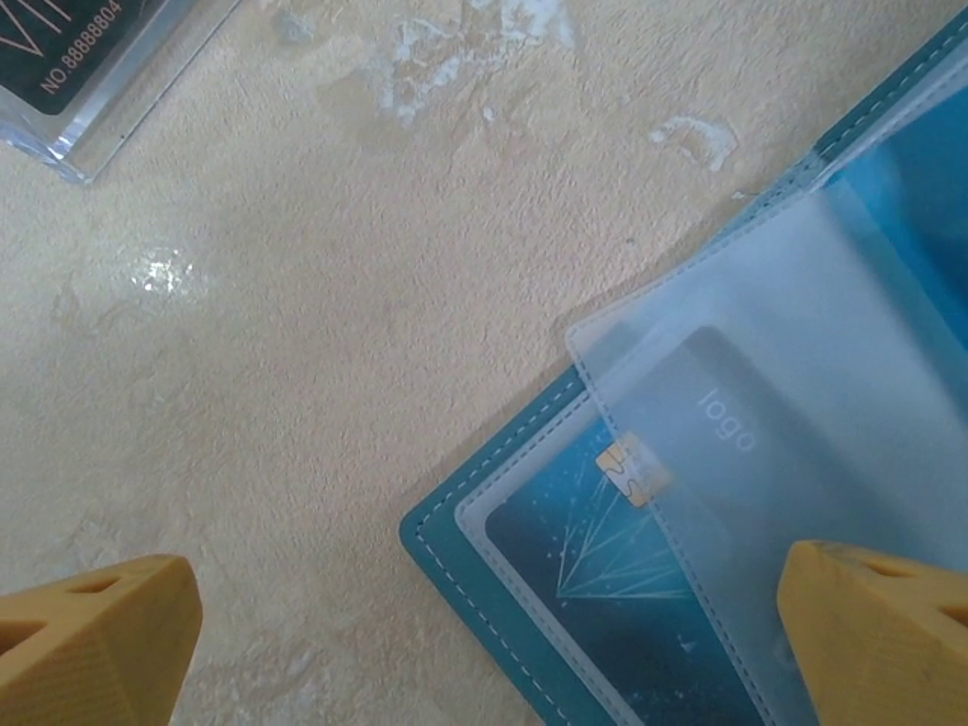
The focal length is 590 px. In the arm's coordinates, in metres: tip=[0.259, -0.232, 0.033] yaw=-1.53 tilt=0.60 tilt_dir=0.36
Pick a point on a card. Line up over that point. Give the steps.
Card: at (590, 561)
Spot straight below the gripper: (499, 555)
Gap right in the image ≈ 0.017 m
Gap up in the image ≈ 0.000 m
Image right, in the arm's axes = (cos(yaw), sin(yaw)) = (cos(-1.53), sin(-1.53)) = (0.041, -0.999)
Image up, in the arm's axes = (-sin(yaw), cos(yaw)) = (0.999, 0.041)
Move = gap right × image right + gap up × image up = 0.017 × (0.041, -0.999) + 0.000 × (0.999, 0.041) = (0.001, -0.017) m
Goal = tip + move = (0.259, -0.232) + (0.001, -0.017) = (0.260, -0.249) m
Length of the move = √(0.001² + (-0.017)²) = 0.017 m
Lined up before moving (within 0.02 m)? 0.017 < 0.02, so yes
